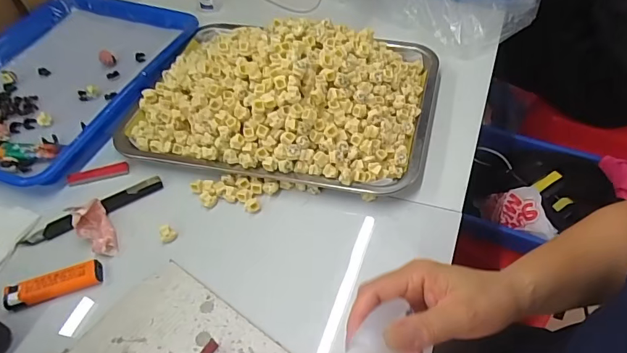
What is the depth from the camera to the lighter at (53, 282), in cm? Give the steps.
Opposite edges: (2, 301), (103, 270)
True size parallel to the image plane ~ 9.9 cm
Apparent size = sqrt((103 - 2)**2 + (301 - 270)**2) = 106 px
Focal length ~ 420 px
Distance = focal length * true size / apparent size = 420 * 9.9 / 106 = 39.2 cm
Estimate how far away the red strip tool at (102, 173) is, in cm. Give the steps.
Opposite edges: (66, 181), (129, 167)
True size parallel to the image plane ~ 7.3 cm
Apparent size = sqrt((129 - 66)**2 + (181 - 167)**2) = 65 px
Distance = focal length * true size / apparent size = 420 * 7.3 / 65 = 47.2 cm
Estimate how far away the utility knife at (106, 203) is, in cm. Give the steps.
Opposite edges: (21, 244), (162, 181)
True size parallel to the image plane ~ 16.2 cm
Apparent size = sqrt((162 - 21)**2 + (244 - 181)**2) = 154 px
Distance = focal length * true size / apparent size = 420 * 16.2 / 154 = 44.2 cm
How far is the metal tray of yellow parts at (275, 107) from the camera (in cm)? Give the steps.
Opposite edges: (140, 97), (428, 143)
True size parallel to the image plane ~ 34.1 cm
Apparent size = sqrt((428 - 140)**2 + (143 - 97)**2) = 292 px
Distance = focal length * true size / apparent size = 420 * 34.1 / 292 = 49.0 cm
